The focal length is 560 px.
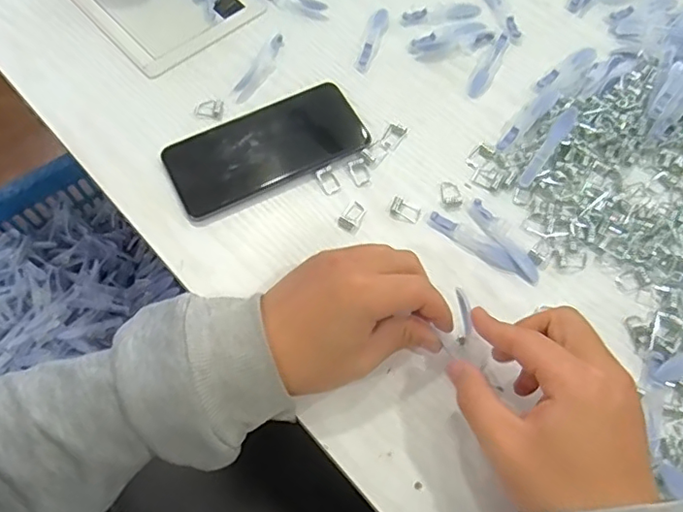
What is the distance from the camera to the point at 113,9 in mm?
546

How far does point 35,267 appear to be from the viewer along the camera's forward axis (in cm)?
81.4

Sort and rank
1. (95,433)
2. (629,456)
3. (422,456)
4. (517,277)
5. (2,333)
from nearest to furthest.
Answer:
(629,456), (95,433), (422,456), (517,277), (2,333)

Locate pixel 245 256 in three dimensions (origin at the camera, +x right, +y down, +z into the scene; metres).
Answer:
(-0.073, 0.000, 0.432)

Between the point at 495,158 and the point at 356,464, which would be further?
the point at 495,158

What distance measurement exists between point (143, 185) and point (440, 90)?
26.9cm

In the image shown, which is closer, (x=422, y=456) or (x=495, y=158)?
(x=422, y=456)

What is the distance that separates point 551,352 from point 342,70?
0.317 metres

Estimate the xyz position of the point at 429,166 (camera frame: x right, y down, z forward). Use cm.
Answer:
(7.3, -7.5, 46.6)

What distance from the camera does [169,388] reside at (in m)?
0.331

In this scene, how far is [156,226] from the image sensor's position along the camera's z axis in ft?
1.430

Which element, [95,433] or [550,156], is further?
[550,156]

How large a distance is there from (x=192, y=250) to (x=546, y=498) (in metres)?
0.294

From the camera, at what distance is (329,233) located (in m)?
0.437

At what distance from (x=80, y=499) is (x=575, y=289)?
374mm

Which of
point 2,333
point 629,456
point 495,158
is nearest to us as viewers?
point 629,456

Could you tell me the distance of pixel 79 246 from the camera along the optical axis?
2.730ft

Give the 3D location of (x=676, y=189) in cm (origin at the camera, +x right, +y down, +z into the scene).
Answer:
(27.3, -5.4, 45.3)

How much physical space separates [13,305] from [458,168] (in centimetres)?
65.5

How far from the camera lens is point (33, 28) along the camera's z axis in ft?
1.761

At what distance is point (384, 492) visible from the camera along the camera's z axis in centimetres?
35.8

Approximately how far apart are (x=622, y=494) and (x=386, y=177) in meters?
0.278

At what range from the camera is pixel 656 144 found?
0.463 metres
